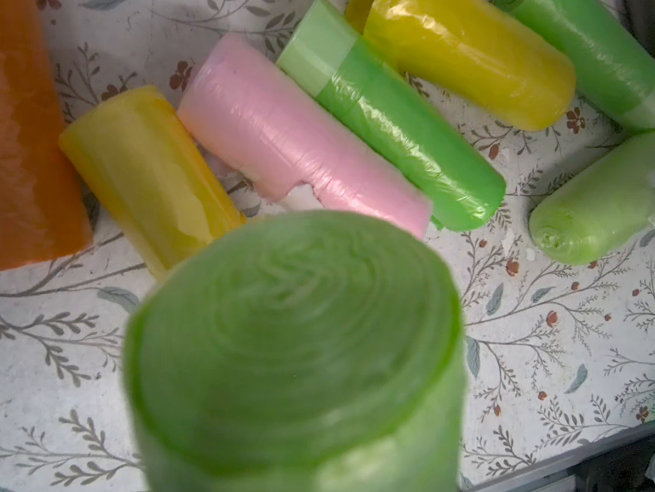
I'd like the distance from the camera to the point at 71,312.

about 19.5 centimetres

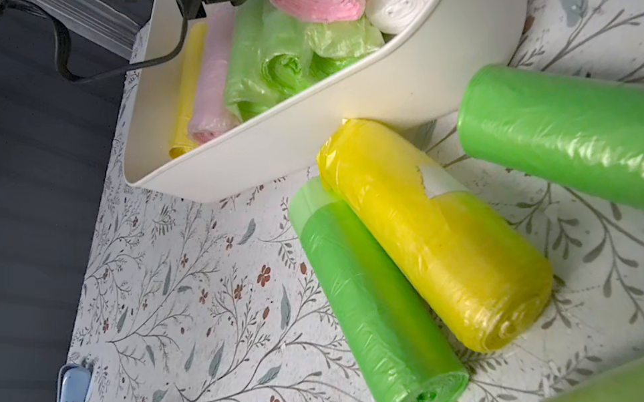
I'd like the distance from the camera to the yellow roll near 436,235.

about 19.3 centimetres

